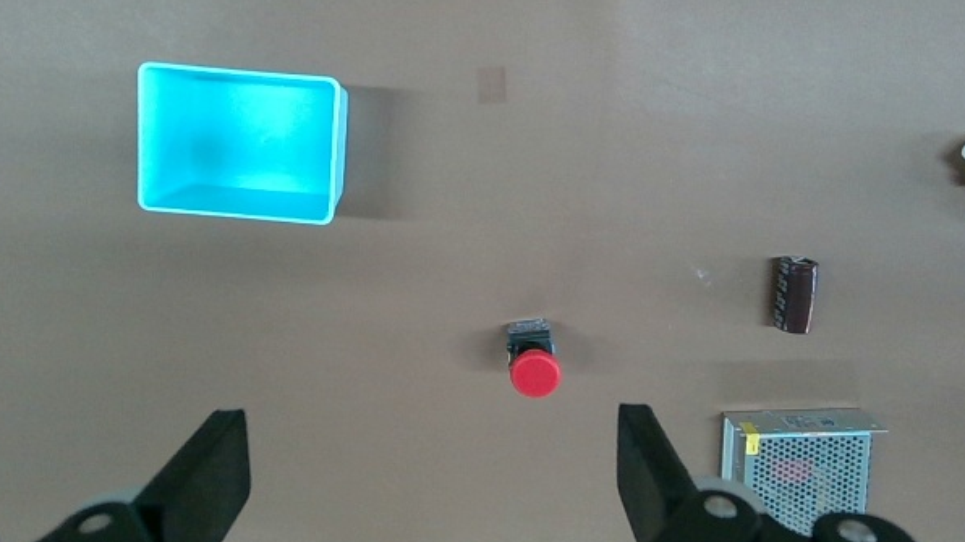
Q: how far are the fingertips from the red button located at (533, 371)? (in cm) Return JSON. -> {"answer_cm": 33.1}
